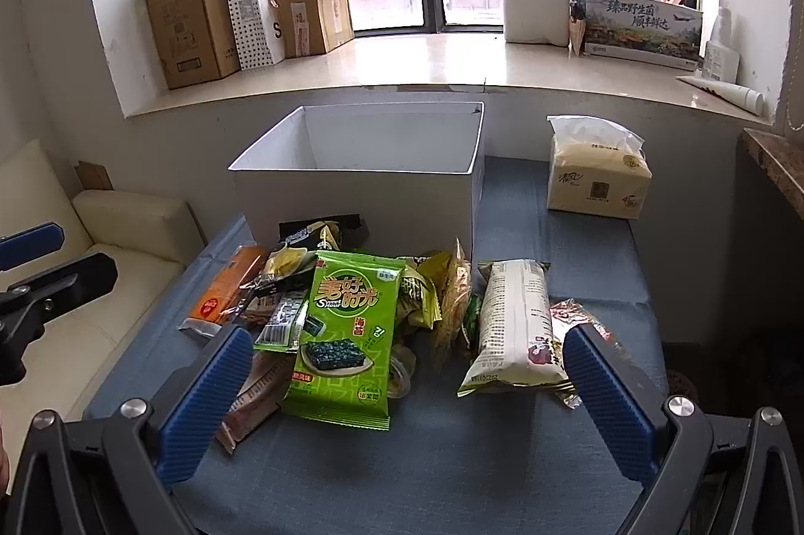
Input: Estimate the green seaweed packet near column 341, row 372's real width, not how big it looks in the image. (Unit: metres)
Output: The green seaweed packet near column 341, row 372: about 0.069 metres.
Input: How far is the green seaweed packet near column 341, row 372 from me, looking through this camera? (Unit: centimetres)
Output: 25.9 centimetres from the camera.
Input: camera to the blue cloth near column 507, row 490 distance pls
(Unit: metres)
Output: Roughly 0.217 metres.
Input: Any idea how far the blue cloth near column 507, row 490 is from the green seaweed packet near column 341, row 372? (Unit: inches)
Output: My estimate is 6.1 inches.
